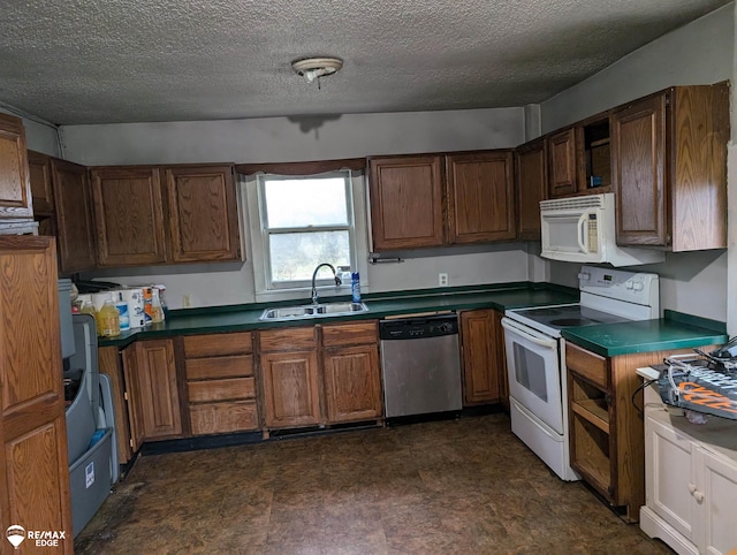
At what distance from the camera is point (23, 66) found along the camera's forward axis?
262 cm

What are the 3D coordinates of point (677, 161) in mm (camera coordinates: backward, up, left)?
(-2371, 524, -1400)

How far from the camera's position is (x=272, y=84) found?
10.4 ft

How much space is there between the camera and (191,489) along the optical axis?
125 inches

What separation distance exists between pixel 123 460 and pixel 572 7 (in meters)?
3.56

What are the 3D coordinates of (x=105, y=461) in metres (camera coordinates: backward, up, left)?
(-3.04, -1.07, 1.53)

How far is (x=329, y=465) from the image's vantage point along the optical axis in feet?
11.0

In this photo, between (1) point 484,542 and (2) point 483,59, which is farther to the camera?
(2) point 483,59

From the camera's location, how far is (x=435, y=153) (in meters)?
4.01

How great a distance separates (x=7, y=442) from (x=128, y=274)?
2.35 metres

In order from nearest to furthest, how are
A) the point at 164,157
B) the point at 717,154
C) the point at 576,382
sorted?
the point at 717,154 < the point at 576,382 < the point at 164,157

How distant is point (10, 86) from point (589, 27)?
3.13 m

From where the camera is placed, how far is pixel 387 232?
13.2ft

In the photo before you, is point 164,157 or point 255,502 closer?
point 255,502

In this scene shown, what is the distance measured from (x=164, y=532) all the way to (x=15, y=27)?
2.45m

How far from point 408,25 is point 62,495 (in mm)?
2553

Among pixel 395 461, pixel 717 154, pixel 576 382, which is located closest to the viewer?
pixel 717 154

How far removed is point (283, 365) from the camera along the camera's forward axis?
3.71 m

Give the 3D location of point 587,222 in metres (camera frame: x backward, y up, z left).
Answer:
(-2.93, 0.31, -1.23)

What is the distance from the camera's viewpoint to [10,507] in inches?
76.1

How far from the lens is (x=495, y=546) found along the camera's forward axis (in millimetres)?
2441

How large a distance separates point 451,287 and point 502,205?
81 cm

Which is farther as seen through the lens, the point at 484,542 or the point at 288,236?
the point at 288,236
